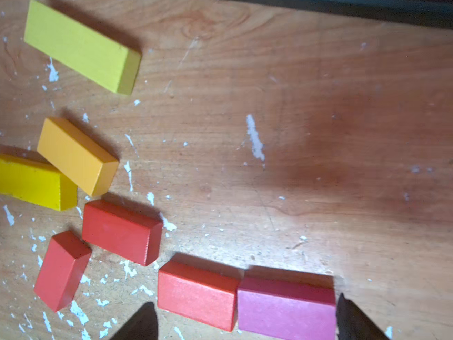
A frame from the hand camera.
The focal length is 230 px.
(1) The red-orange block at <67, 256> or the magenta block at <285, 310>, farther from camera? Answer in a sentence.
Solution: Of the red-orange block at <67, 256> and the magenta block at <285, 310>, the more distant from the viewpoint is the red-orange block.
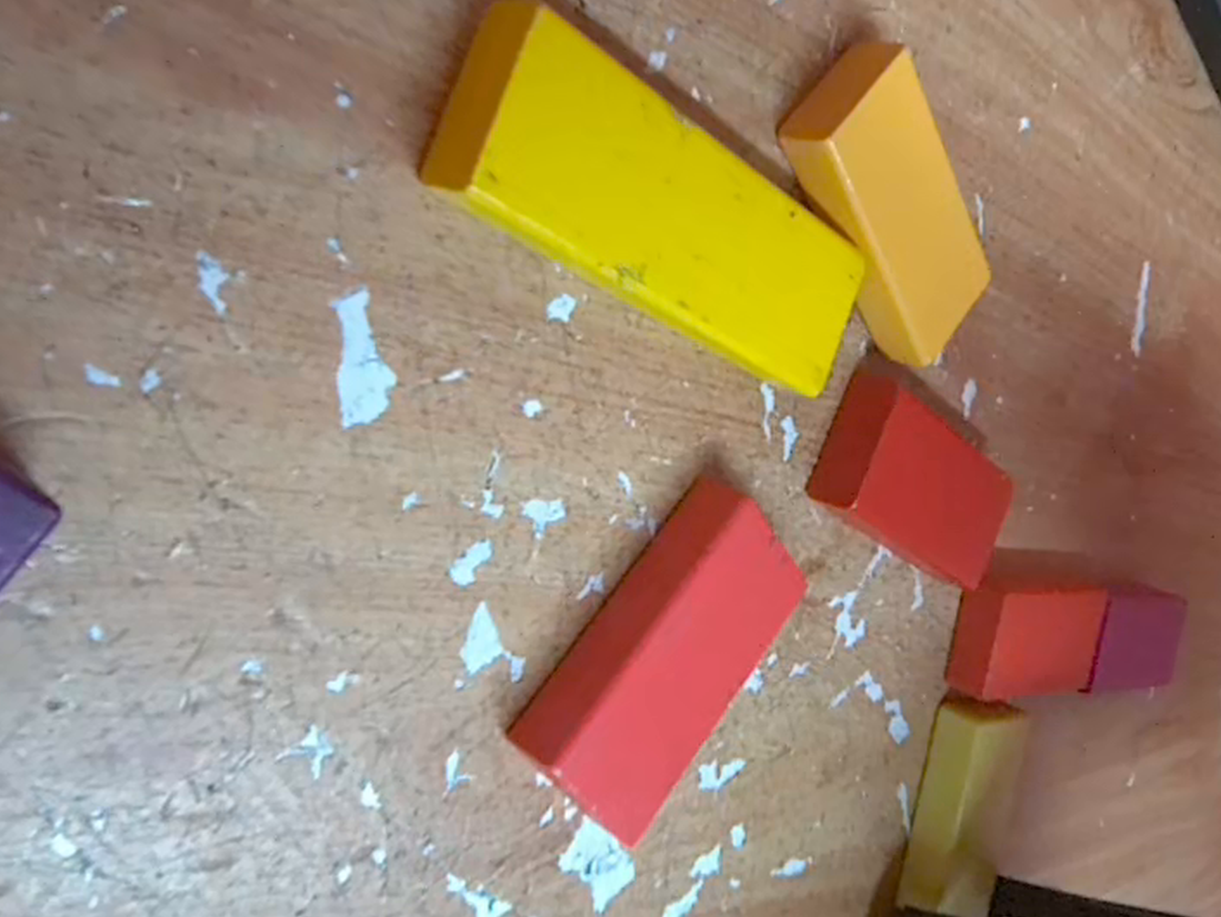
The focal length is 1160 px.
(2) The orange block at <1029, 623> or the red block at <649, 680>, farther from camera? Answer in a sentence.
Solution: Of the orange block at <1029, 623> and the red block at <649, 680>, the more distant from the viewpoint is the orange block.
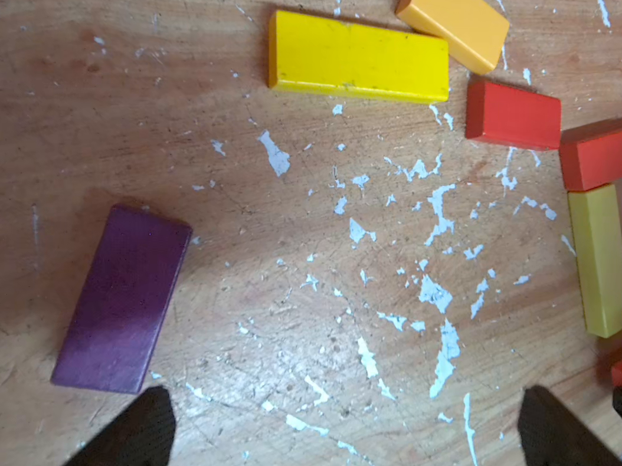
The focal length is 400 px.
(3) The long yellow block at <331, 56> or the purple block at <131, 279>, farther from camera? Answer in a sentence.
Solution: Of the long yellow block at <331, 56> and the purple block at <131, 279>, the more distant from the viewpoint is the long yellow block.
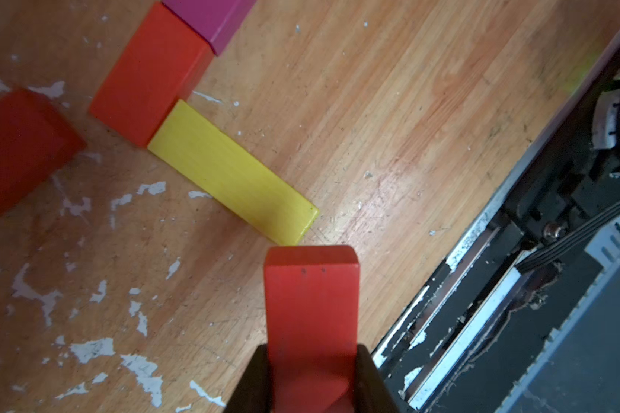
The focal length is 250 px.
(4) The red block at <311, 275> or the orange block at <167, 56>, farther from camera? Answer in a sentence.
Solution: Of the red block at <311, 275> and the orange block at <167, 56>, the more distant from the viewpoint is the orange block.
